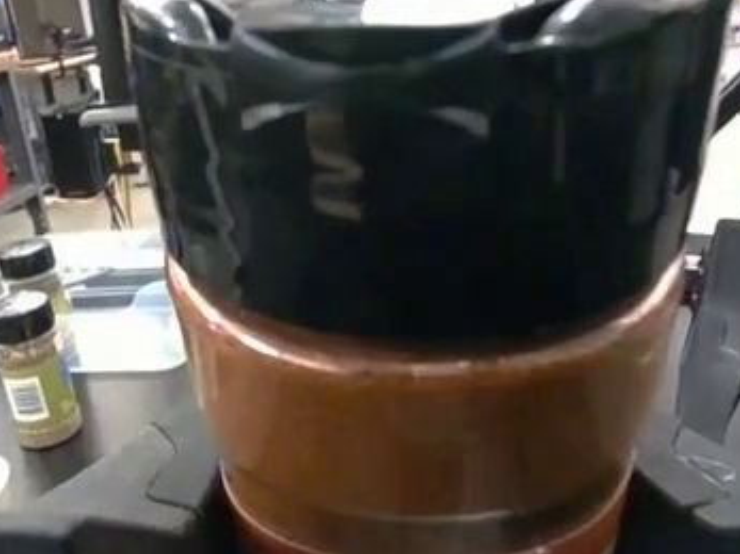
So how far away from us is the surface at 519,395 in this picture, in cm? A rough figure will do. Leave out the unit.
5

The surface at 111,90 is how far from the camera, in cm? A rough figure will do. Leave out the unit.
105

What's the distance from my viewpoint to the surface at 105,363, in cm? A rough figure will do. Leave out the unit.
58

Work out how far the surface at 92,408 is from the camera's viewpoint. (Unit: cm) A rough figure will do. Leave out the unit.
53

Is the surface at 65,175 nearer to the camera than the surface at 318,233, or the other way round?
surface at 318,233

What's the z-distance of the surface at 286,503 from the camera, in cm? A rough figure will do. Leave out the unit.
6

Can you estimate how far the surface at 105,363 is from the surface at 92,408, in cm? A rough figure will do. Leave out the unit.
6

